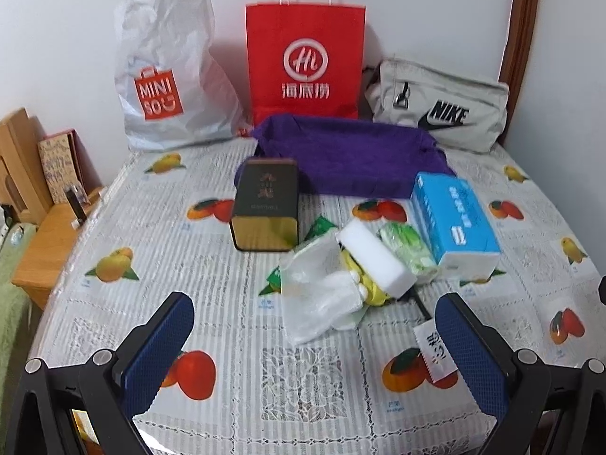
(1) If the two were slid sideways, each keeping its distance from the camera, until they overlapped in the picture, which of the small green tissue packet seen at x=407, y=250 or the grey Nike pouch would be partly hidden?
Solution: The grey Nike pouch.
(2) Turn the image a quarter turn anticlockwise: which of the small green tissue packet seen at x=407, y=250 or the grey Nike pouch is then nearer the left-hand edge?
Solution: The grey Nike pouch.
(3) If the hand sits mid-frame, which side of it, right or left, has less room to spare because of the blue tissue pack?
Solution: Right.
